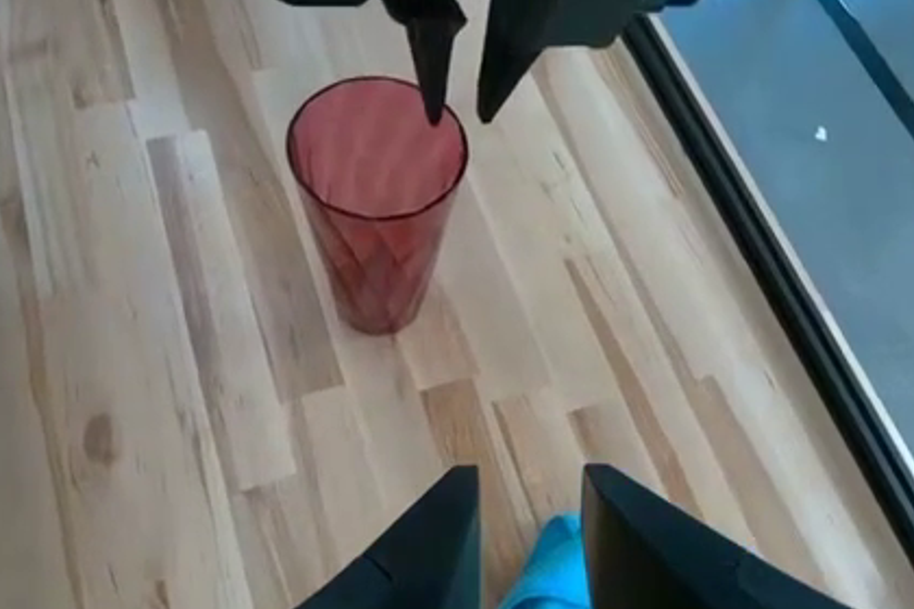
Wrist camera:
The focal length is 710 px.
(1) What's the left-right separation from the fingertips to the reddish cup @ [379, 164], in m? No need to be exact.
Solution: Roughly 0.06 meters to the left.
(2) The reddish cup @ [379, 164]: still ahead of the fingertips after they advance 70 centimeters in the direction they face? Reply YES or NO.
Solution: NO
